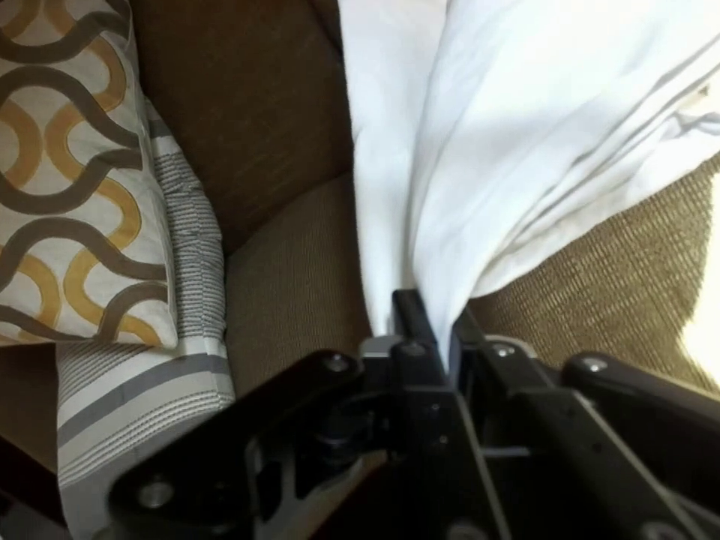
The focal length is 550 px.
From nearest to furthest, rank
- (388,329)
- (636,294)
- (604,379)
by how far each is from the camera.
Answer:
(604,379)
(388,329)
(636,294)

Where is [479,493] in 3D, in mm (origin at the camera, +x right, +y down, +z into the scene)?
(16, 31, 77)

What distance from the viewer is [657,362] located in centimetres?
41.2

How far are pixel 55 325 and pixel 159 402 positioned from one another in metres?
0.141

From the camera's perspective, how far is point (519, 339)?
1.549 ft

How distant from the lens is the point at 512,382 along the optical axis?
0.115 metres

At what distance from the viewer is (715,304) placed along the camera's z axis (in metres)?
0.395

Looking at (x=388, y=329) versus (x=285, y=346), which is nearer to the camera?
(x=388, y=329)

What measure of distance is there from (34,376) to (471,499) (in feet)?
3.154

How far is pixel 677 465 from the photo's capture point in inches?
4.23

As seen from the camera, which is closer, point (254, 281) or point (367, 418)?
point (367, 418)

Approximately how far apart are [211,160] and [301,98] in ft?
0.564

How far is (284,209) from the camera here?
0.830 metres

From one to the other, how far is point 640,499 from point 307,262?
2.033 ft

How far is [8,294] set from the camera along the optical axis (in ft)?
1.879

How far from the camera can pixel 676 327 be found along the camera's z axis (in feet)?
1.331

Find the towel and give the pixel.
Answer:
[515, 128]

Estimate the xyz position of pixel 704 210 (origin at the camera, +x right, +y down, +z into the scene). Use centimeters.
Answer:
(23.8, -4.1, 40.0)
